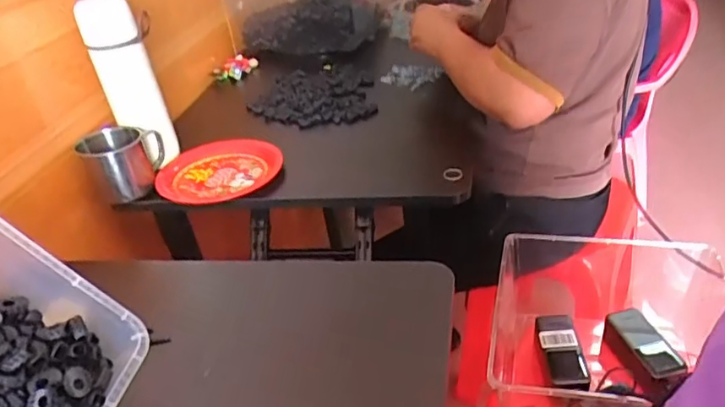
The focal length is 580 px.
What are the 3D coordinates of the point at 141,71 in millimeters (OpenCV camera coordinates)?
(-289, -172, 808)

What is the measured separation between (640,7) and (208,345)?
771 mm

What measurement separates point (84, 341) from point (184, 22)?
806mm

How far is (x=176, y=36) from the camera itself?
115.1 centimetres

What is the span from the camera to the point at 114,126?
32.61 inches

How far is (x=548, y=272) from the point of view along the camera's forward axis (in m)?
1.04

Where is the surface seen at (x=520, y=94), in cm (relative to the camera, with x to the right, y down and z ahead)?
(21.5, -14.7, 78.2)

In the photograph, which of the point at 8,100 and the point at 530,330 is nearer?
the point at 8,100

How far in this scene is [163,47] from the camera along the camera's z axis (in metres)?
1.18

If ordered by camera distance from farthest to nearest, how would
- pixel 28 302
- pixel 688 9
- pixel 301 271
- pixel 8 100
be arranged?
1. pixel 688 9
2. pixel 8 100
3. pixel 301 271
4. pixel 28 302

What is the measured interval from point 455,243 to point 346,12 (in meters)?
0.47

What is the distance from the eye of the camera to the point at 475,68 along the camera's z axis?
0.79 m

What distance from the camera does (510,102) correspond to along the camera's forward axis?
790mm

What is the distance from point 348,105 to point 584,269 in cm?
53.3

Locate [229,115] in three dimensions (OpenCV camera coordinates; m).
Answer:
(-0.226, -0.150, 1.036)

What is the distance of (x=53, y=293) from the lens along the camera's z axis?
462 millimetres

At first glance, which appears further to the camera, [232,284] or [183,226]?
[183,226]

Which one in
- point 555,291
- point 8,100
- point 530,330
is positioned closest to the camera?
point 8,100

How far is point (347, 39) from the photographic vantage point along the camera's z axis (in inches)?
47.19

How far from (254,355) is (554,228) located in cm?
54.5

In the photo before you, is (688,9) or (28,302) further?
(688,9)

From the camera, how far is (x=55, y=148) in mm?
831

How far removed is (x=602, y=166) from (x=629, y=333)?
0.30 m
